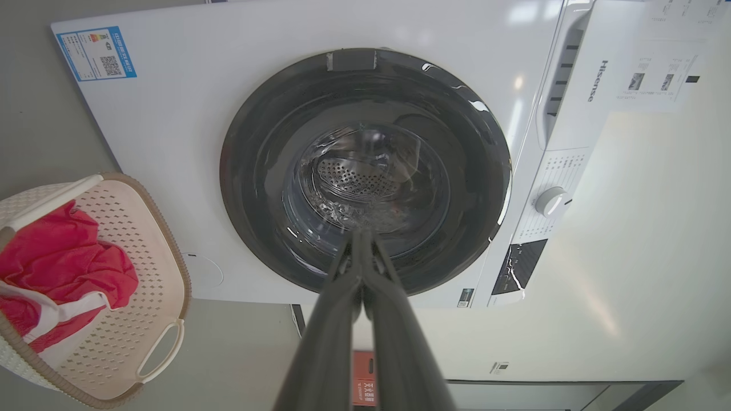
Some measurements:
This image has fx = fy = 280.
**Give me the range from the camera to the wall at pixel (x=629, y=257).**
0.844 m

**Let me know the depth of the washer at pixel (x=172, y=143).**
0.496 m

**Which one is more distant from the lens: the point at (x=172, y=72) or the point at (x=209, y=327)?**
The point at (x=209, y=327)

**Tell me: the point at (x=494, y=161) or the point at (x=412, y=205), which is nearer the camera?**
The point at (x=494, y=161)

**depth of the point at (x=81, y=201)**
0.444 m

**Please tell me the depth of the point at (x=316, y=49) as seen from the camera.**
0.397 m

